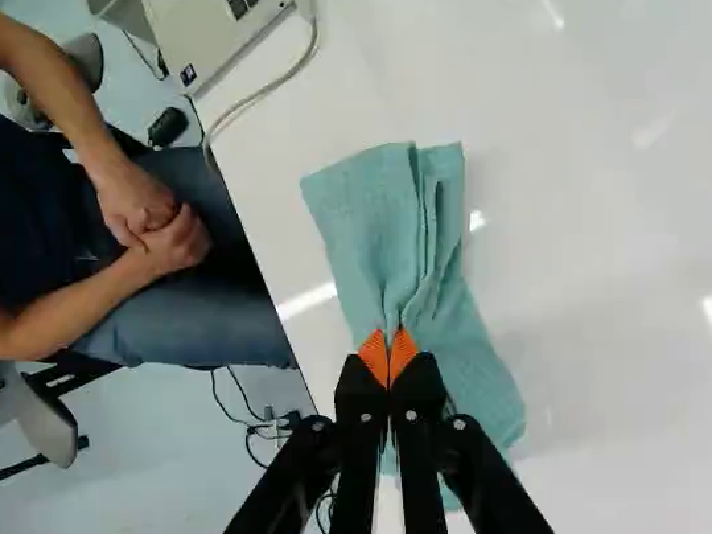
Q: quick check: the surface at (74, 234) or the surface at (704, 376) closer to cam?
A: The surface at (704, 376).
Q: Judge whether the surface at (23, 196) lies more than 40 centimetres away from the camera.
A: Yep.
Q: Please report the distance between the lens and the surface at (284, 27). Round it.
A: 33 centimetres.
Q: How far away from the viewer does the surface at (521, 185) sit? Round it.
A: 24 centimetres.
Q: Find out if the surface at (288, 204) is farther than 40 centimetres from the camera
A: Nope.
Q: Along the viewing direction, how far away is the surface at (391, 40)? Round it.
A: 28 centimetres.
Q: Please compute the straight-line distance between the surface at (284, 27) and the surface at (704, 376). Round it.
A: 45 centimetres.
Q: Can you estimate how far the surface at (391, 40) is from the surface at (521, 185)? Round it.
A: 17 centimetres.
